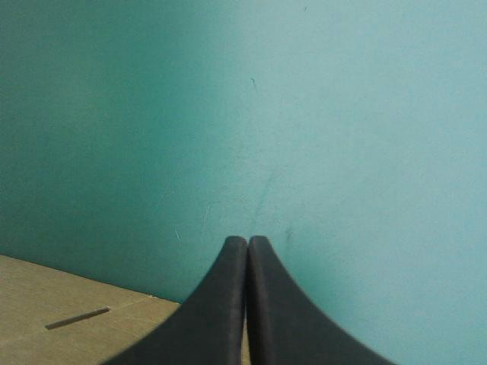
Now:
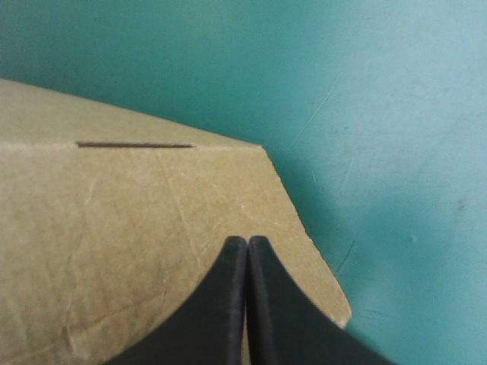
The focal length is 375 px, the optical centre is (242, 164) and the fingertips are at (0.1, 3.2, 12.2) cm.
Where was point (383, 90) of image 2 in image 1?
[220, 156]
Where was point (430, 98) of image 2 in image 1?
[253, 157]
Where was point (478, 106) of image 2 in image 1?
[285, 158]
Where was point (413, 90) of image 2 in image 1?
[240, 152]
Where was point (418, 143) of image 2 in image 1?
[251, 192]
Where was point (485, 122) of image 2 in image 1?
[292, 169]
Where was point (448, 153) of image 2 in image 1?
[272, 196]
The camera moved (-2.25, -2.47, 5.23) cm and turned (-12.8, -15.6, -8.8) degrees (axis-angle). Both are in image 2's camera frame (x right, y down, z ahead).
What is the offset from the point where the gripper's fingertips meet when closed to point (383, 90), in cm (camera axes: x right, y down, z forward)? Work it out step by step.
Match in image 1: (220, 156)
Lens distortion: small
Without the rotation = (220, 156) rotated by (12.8, 15.6, 8.8) degrees = (333, 74)
Parallax in x = 333 − 383 = -50 px
Pixels from centre = 333 − 242 = 91 px
Depth = (focal length × move right − pixels from centre × move ahead) / parallax = (375 × (-2.25) − 91 × 5.23) / (-50) = (-843.75 − 475.93) / (-50) = -1319.68 / (-50) = 26.4 cm
Right of the camera = (x − centre x) × depth / focal length = (383 − 242) × 26.4 / 375 = 9.9 cm
Down from the camera = (y − centre y) × depth / focal length = (90 − 164) × 26.4 / 375 = -5.2 cm
Offset = (right, down, depth) − fingertips = (9.9, -5.2, 26.4) − (0.1, 3.2, 12.2) = (9.8, -8.4, 14.2) cm
Between the fingers? no
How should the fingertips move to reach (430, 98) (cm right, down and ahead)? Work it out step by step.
Match in image 1: (253, 157)
Lens distortion: small
Without the rotation = (253, 157) rotated by (12.8, 15.6, 8.8) degrees = (369, 79)
Parallax in x = 369 − 430 = -61 px
Pixels from centre = 369 − 242 = 127 px
Depth = (focal length × move right − pixels from centre × move ahead) / parallax = (375 × (-2.25) − 127 × 5.23) / (-61) = (-843.75 − 664.21) / (-61) = -1507.96 / (-61) = 24.7 cm
Right of the camera = (x − centre x) × depth / focal length = (430 − 242) × 24.7 / 375 = 12.4 cm
Down from the camera = (y − centre y) × depth / focal length = (98 − 164) × 24.7 / 375 = -4.3 cm
Offset = (right, down, depth) − fingertips = (12.4, -4.3, 24.7) − (0.1, 3.2, 12.2) = (12.3, -7.5, 12.5) cm
Between the fingers? no
